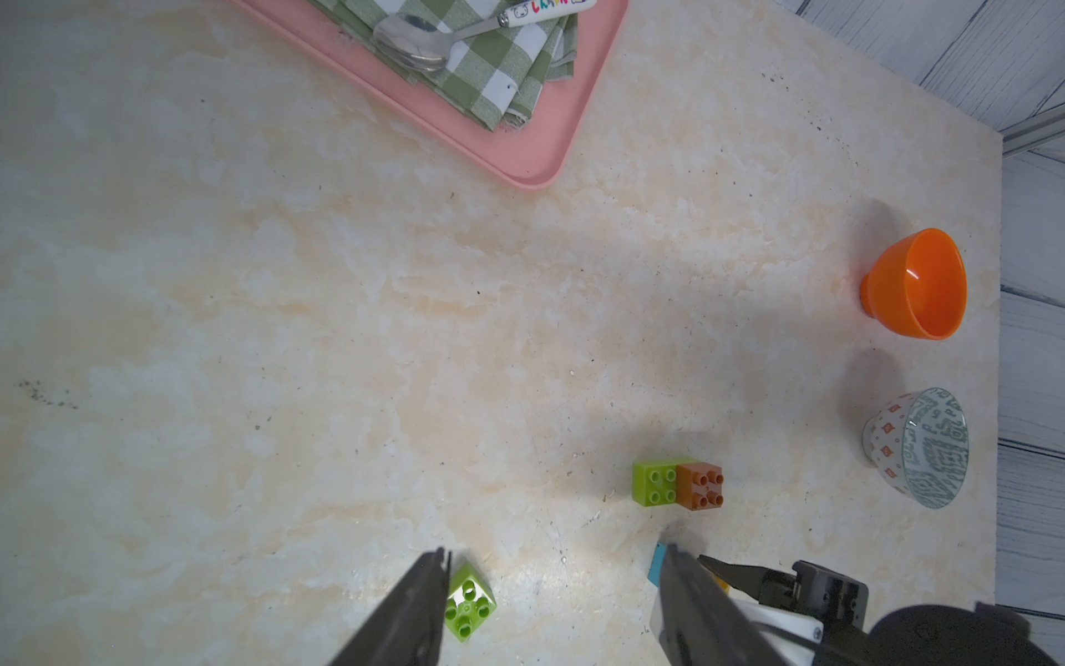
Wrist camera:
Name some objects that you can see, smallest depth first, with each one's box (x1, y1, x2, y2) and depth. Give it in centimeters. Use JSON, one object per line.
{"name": "metal spoon", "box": [373, 0, 597, 73], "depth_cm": 24.4}
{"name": "green toy block", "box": [445, 563, 496, 643], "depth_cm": 26.3}
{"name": "green checkered cloth", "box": [310, 0, 577, 130], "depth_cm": 27.6}
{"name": "brown toy block", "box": [676, 462, 723, 511], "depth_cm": 29.9}
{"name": "pink tray", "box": [231, 0, 629, 190], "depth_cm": 30.0}
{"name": "green toy block", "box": [632, 457, 697, 507], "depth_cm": 31.0}
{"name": "patterned paper cup", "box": [863, 388, 968, 509], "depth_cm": 39.7}
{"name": "orange cup", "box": [860, 229, 967, 340], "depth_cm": 42.3}

